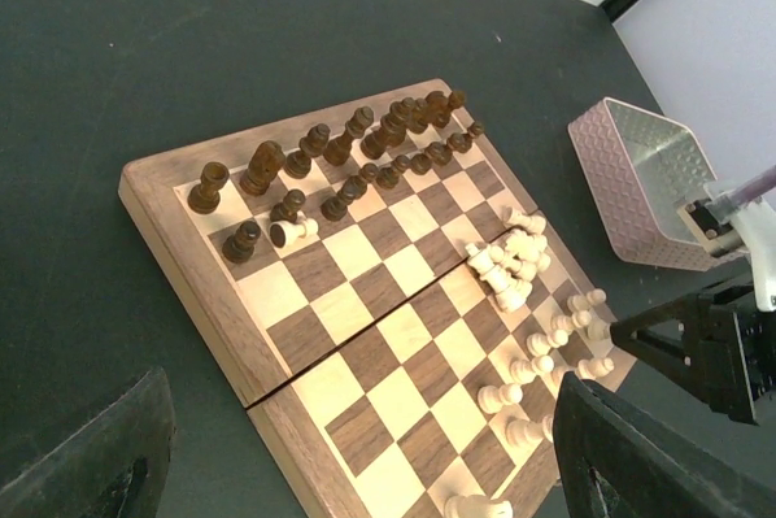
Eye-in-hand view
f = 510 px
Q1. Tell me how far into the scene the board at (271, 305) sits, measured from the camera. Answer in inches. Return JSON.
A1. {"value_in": 10.8}

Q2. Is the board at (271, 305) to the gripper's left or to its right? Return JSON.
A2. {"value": "left"}

